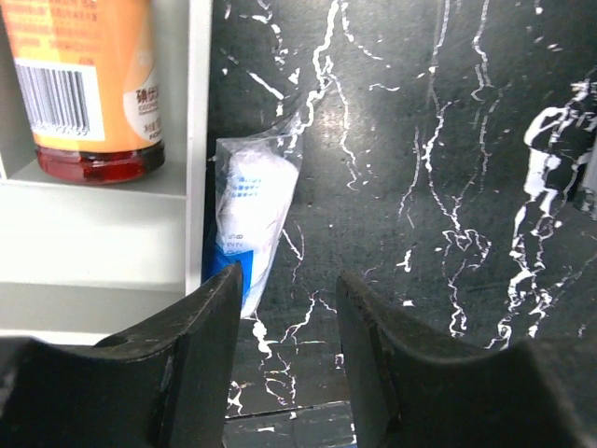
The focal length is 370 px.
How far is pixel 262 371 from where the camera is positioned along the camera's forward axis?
0.256 m

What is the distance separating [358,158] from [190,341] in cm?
12.9

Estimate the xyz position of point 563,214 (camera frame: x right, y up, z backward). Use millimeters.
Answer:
(157, 7, -208)

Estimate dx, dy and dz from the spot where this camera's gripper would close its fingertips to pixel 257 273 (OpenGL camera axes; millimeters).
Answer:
(-14, -3, -23)

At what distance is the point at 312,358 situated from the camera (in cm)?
25.4

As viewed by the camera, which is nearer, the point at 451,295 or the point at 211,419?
the point at 211,419

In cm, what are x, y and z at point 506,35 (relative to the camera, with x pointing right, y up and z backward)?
(9.3, 8.2, -15.6)

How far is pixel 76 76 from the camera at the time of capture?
0.357 feet

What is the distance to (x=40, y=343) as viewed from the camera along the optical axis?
0.037m

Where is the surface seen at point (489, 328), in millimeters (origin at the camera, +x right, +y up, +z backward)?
(139, -71, -254)

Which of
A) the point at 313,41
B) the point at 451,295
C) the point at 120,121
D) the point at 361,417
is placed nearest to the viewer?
the point at 361,417

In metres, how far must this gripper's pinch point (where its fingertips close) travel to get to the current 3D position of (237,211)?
0.035

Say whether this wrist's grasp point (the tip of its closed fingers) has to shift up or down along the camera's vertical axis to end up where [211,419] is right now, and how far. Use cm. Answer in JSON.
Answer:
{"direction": "down", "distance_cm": 3.3}

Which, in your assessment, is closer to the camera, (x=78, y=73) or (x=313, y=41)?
(x=78, y=73)

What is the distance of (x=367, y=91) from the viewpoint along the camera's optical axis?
16.3 centimetres

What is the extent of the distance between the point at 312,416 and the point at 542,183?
23.5 cm

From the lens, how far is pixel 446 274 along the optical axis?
0.224 metres

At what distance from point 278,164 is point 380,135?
2.12 inches

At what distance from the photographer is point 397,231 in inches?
8.04

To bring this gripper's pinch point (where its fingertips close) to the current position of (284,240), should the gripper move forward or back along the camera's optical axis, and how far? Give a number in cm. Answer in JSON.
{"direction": "forward", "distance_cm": 5.1}

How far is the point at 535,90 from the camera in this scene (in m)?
0.169

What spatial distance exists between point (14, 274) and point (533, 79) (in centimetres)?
27.8

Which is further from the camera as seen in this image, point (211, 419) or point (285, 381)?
point (285, 381)

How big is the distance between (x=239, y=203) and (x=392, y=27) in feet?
0.319

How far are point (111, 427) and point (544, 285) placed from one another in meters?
0.267

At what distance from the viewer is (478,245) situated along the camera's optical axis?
0.703 feet

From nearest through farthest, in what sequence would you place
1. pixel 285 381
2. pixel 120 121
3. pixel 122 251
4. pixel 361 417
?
pixel 361 417
pixel 120 121
pixel 122 251
pixel 285 381
